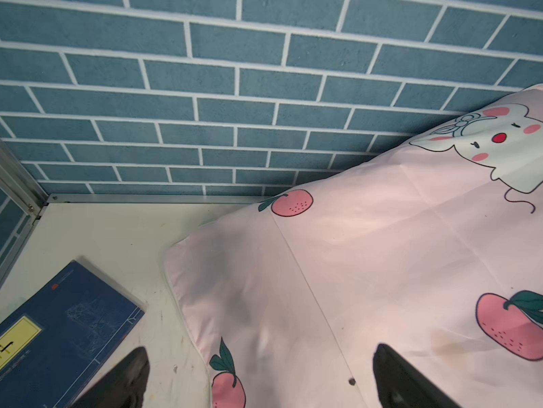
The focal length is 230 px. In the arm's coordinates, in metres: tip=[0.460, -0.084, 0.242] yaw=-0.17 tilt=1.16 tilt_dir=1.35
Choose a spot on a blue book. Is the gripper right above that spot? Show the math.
Blue book: at (37, 336)
Going straight down, the gripper lands at: (239, 385)
Gap right in the image ≈ -0.252 m
Gap up in the image ≈ 0.044 m
Image right, in the arm's axes = (cos(yaw), sin(yaw)) = (cos(-0.17), sin(-0.17)) = (0.986, -0.169)
Image up, in the arm's axes = (-sin(yaw), cos(yaw)) = (0.169, 0.986)
Move = gap right * image right + gap up * image up = -0.252 * (0.986, -0.169) + 0.044 * (0.169, 0.986) = (-0.241, 0.086) m
New position = tip + move = (0.460, -0.084) + (-0.241, 0.086) = (0.219, 0.002) m
Distance to move = sqrt((-0.241)^2 + 0.086^2) = 0.256 m
Lined up (within 0.02 m)? 0.256 >= 0.02, so no
